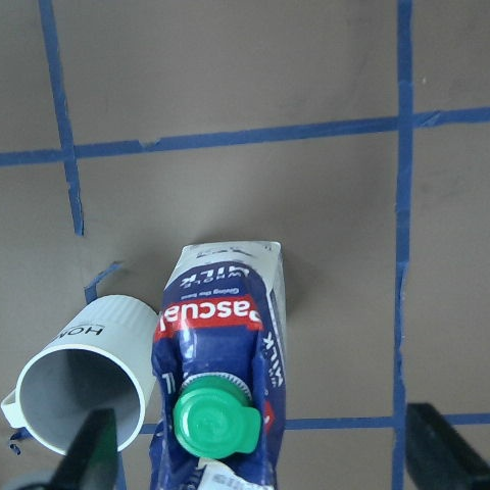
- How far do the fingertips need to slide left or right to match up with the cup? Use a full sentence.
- The arm's lateral step to align the jaws with the cup is 0.118 m left.
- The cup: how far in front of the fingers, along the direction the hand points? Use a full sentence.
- Moving straight along its axis, the tool tip reaches the level of the cup after 0.224 m.
